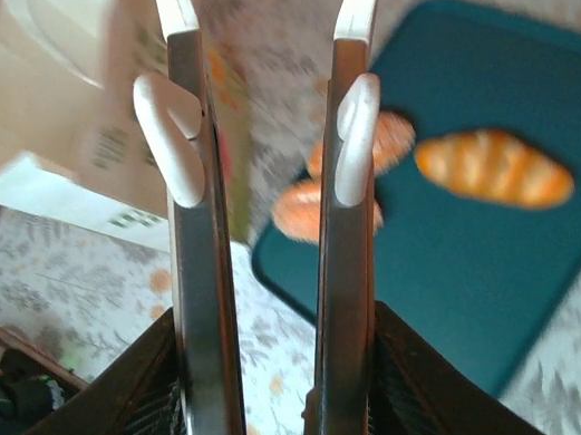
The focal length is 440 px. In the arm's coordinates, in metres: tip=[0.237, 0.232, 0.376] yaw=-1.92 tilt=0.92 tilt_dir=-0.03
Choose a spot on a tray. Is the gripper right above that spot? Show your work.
Tray: pixel (533, 276)
Spot straight below the gripper: (276, 324)
Offset right in the image ≈ 0.102 m
Offset up in the image ≈ 0.053 m
Image right, in the arm's axes = (cos(yaw), sin(yaw)) = (cos(-1.92), sin(-1.92)) = (-0.342, -0.940)
Image up, in the arm's axes = (-sin(yaw), cos(yaw)) = (0.940, -0.342)
Move = offset right * image right + offset up * image up = 0.102 * (-0.342, -0.940) + 0.053 * (0.940, -0.342) = (0.015, -0.114) m
Goal = tip + move = (0.237, 0.232) + (0.015, -0.114) = (0.252, 0.118) m
Length of the move = sqrt(0.015^2 + (-0.114)^2) = 0.115 m
Lined up (within 0.02 m)? 0.115 >= 0.02, so no
